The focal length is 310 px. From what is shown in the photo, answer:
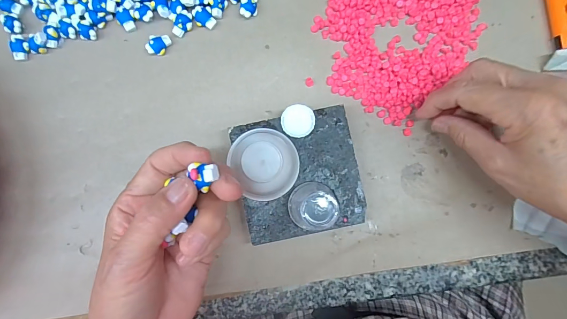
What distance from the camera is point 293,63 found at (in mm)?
278

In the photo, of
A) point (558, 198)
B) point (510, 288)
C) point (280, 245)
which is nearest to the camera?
point (558, 198)

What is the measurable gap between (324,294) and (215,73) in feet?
0.71

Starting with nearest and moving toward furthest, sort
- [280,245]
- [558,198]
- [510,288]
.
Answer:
[558,198] < [280,245] < [510,288]

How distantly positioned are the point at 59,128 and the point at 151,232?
0.19 m

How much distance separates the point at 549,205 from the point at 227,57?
259 mm

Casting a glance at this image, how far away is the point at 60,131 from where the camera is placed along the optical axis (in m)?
0.27

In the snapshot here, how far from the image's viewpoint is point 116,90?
0.904ft

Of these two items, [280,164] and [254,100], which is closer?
[280,164]

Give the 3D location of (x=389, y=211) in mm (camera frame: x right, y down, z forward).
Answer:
(90, 45, 273)

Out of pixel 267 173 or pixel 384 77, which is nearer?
pixel 267 173

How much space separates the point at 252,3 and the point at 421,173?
207mm

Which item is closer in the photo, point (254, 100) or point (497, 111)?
point (497, 111)

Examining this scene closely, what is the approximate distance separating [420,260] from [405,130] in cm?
11.2

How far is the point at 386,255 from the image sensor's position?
27.2 centimetres

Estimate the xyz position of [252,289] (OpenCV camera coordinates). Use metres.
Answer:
(-0.028, 0.114, 0.269)

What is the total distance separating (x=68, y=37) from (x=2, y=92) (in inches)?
3.16

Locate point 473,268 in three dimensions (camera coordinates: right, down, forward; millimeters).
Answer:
(164, 95, 280)

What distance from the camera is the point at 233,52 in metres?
0.28

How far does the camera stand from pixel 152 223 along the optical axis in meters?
0.15

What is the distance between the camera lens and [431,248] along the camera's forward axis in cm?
27.5

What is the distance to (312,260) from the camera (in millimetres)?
268

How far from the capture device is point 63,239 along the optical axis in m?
0.26
